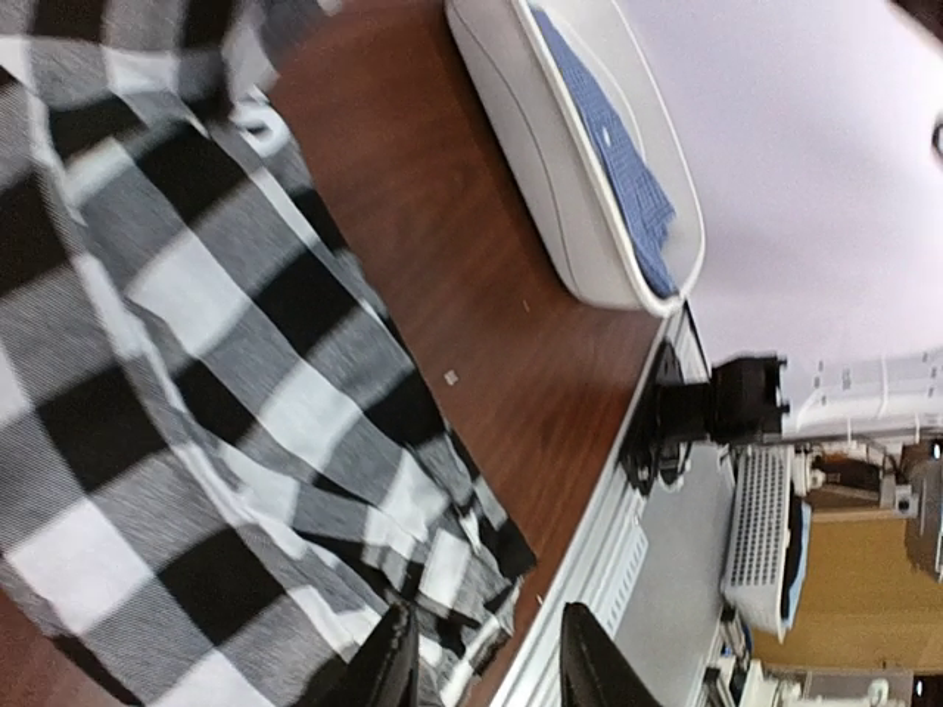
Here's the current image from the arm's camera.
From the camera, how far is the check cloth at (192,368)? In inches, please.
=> ~6.6 in
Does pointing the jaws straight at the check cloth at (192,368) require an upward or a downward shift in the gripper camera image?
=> Up
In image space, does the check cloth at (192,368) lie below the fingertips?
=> No
